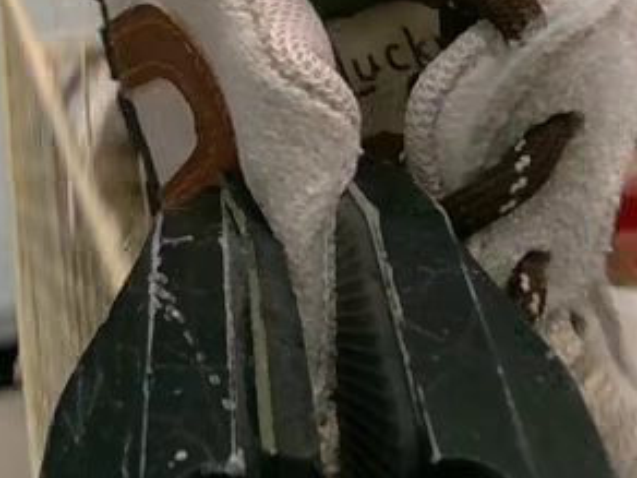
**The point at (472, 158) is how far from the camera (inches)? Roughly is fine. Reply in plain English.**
From the lens, the point at (472, 158) is about 3 inches away.

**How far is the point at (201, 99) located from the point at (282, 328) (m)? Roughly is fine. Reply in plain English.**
distance from the point at (201, 99) to the point at (282, 328) is roughly 0.03 meters

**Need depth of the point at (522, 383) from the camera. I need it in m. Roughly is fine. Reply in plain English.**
The point at (522, 383) lies at roughly 0.06 meters from the camera.

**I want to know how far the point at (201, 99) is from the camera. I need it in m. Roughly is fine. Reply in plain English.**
Seen from the camera, the point at (201, 99) lies at a depth of 0.09 meters.

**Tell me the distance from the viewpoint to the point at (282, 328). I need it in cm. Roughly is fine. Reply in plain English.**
From the viewpoint of this photo, the point at (282, 328) is 7 centimeters away.

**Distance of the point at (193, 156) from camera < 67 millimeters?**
no

